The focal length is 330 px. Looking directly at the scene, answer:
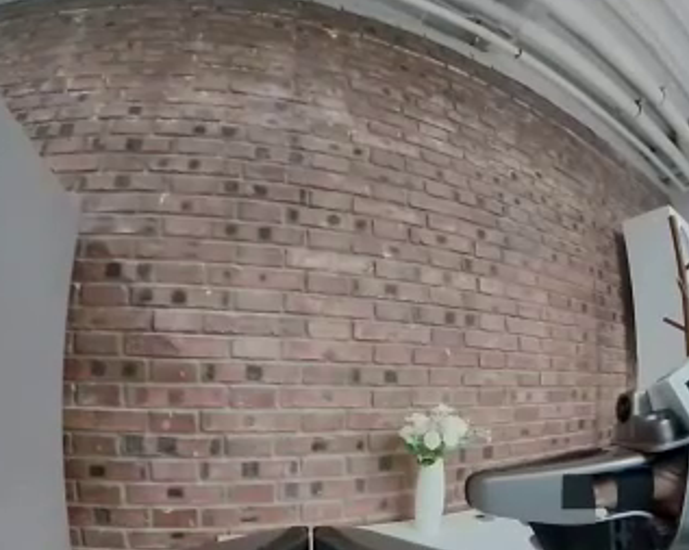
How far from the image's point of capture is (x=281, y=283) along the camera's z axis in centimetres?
83.1

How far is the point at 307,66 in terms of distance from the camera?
110.0 cm

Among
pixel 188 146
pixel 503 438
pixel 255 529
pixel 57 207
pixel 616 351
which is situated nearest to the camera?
pixel 57 207

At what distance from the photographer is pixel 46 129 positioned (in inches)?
29.25

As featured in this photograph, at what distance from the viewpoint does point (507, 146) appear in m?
1.357

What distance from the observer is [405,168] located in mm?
1096

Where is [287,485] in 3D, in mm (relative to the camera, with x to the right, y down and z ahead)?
(-134, 510, 680)

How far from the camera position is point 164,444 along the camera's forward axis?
2.016ft

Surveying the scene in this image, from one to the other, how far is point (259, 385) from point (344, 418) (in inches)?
9.31

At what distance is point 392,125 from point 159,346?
1.002 metres

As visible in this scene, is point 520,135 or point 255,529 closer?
point 255,529

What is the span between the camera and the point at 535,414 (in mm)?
1024

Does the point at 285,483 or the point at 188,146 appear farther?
the point at 188,146

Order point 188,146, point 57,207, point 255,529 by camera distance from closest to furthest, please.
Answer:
point 57,207
point 255,529
point 188,146

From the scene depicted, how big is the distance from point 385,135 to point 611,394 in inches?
57.04

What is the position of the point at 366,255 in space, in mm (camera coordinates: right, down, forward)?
(61, -56, 943)

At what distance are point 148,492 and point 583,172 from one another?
2.247m

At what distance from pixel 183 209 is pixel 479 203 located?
0.959 m

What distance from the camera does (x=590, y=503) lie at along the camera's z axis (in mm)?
123

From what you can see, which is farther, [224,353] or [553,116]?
[553,116]

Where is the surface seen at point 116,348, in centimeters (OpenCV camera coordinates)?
(-52.9, 14.6, 64.6)

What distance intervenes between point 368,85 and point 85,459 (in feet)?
4.648

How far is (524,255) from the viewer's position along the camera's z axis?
3.938 ft
